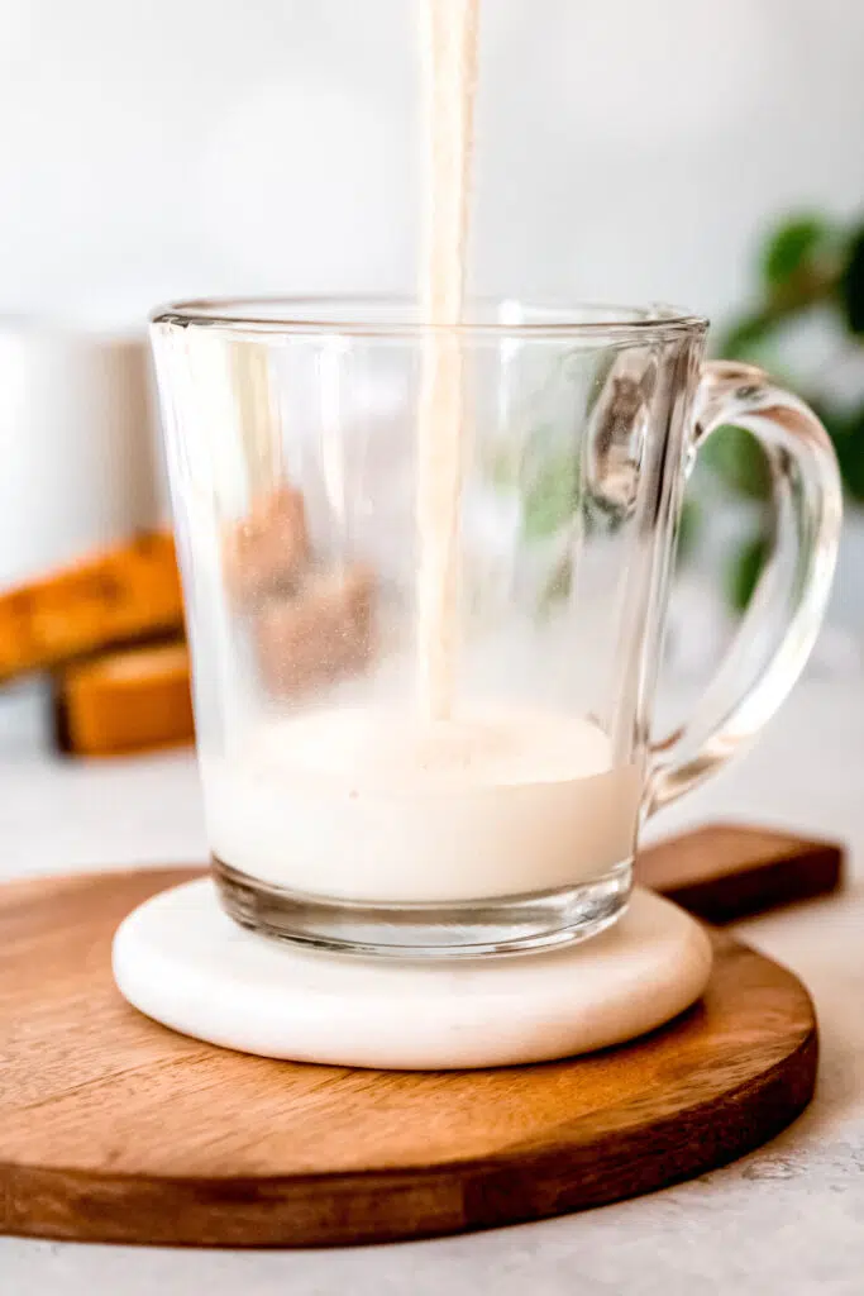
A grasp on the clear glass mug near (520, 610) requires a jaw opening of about 11 cm.
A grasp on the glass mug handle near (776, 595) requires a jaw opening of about 3 cm.
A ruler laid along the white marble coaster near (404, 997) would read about 9 cm.
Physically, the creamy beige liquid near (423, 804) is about 7 cm in length.
